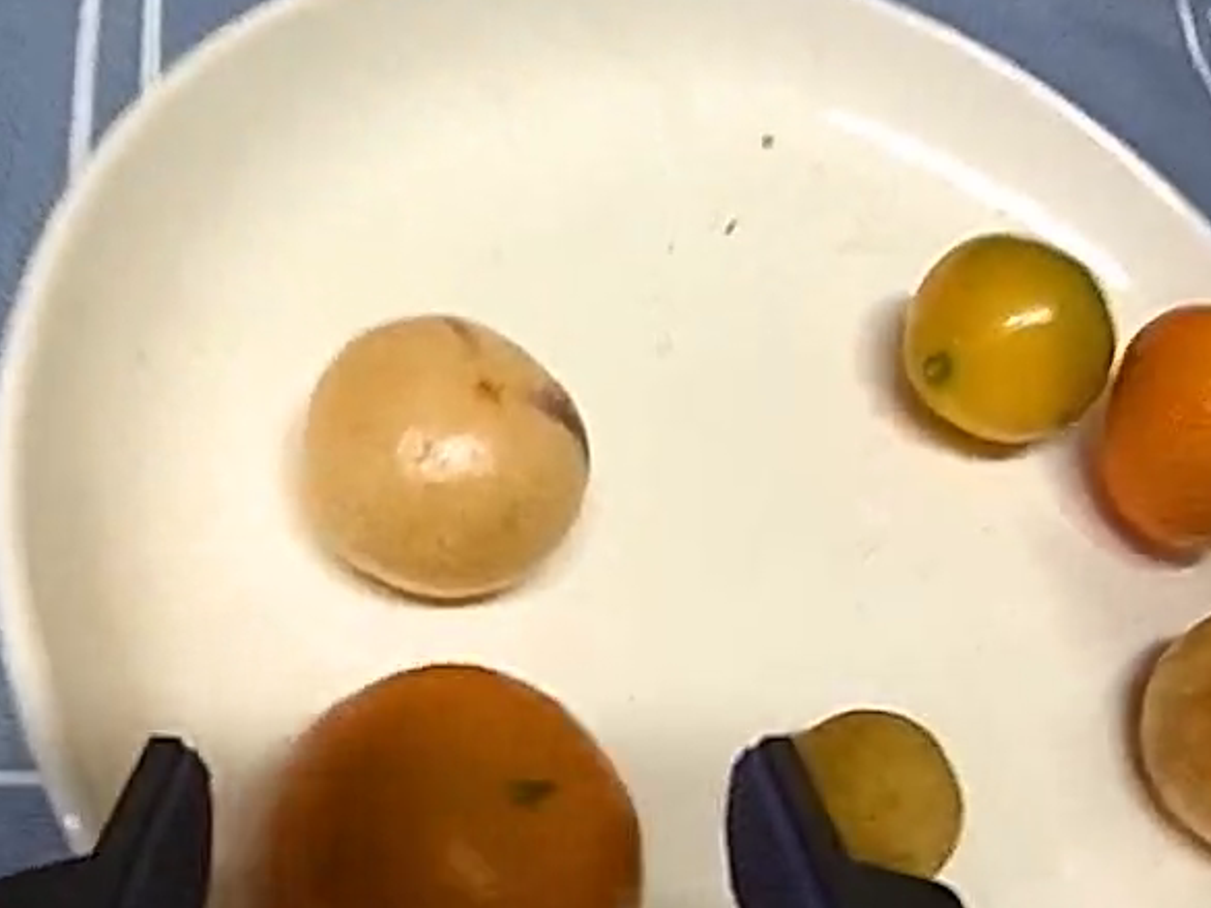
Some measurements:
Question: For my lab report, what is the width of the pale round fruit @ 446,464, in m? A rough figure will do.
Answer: 0.04m

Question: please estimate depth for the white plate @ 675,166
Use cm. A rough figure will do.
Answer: 25cm

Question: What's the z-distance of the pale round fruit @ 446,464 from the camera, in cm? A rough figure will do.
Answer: 17cm

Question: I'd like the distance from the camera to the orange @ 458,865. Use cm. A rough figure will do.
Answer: 13cm

